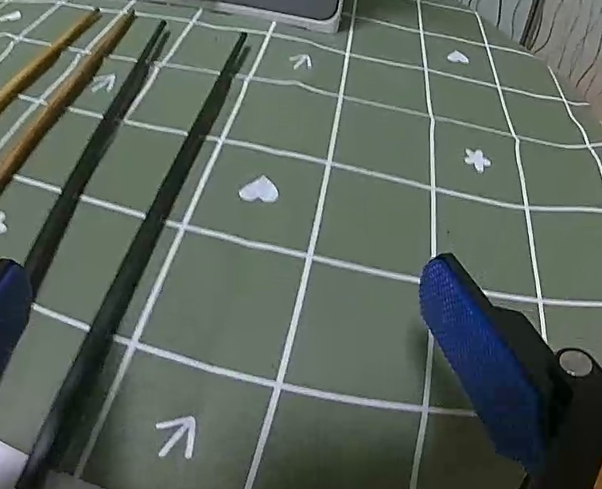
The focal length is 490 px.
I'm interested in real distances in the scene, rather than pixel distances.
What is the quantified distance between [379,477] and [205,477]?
0.167 ft

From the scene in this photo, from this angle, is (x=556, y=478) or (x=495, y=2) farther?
(x=495, y=2)

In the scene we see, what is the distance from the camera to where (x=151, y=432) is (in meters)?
0.14

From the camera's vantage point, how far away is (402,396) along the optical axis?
6.08 inches

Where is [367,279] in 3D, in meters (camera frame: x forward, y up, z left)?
(0.180, -0.013, -0.024)

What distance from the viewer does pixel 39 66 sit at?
0.22 metres

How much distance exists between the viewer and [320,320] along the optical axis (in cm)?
16.7

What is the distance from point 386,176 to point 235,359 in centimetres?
10.4

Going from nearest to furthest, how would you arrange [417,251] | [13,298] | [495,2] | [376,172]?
[13,298] < [417,251] < [376,172] < [495,2]

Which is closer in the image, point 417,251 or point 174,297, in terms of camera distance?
point 174,297

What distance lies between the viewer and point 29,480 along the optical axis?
0.388ft

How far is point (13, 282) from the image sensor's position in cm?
9.5

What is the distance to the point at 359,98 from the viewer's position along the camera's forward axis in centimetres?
24.2

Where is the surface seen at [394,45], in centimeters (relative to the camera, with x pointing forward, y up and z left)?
(28.6, 12.1, -6.2)

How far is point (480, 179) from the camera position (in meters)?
0.22

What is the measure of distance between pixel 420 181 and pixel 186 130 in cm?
10.8

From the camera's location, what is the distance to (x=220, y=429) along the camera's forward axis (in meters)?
0.14

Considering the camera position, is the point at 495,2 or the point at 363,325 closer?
the point at 363,325

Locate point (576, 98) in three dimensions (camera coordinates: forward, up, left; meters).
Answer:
(0.275, 0.082, -0.185)

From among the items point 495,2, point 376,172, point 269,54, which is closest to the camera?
point 376,172

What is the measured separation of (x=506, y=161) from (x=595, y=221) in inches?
2.20

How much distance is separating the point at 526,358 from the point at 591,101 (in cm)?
61.2

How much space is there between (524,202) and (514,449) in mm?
159
